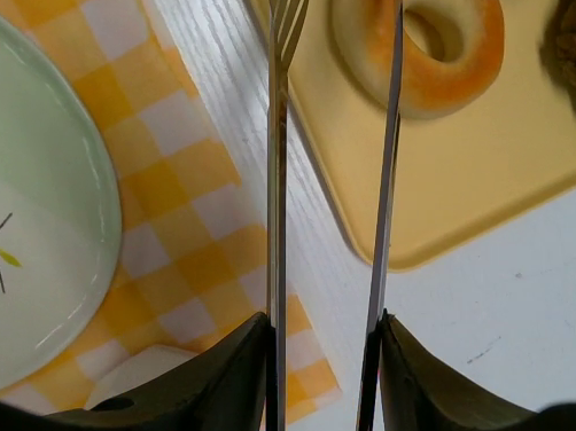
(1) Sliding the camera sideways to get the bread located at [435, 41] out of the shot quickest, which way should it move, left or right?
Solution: left
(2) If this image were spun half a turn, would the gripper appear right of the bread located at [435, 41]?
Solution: yes
